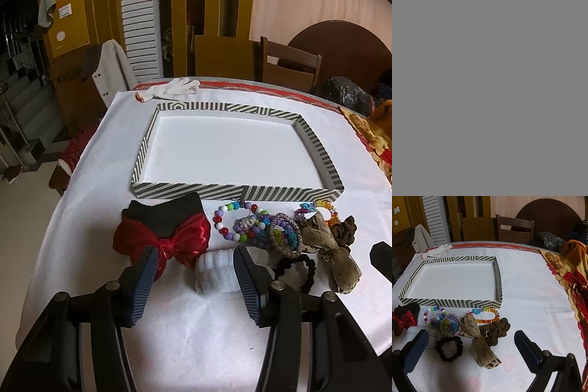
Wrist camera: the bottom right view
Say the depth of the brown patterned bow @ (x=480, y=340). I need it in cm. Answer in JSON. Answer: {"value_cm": 19.0}
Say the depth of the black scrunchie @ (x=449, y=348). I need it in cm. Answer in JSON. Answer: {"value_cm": 19.5}
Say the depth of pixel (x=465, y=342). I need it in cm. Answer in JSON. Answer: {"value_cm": 21.3}
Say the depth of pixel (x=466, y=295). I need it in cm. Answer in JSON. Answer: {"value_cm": 30.3}
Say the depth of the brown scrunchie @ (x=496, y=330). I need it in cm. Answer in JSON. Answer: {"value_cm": 21.7}
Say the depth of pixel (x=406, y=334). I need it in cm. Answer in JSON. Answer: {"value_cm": 16.7}
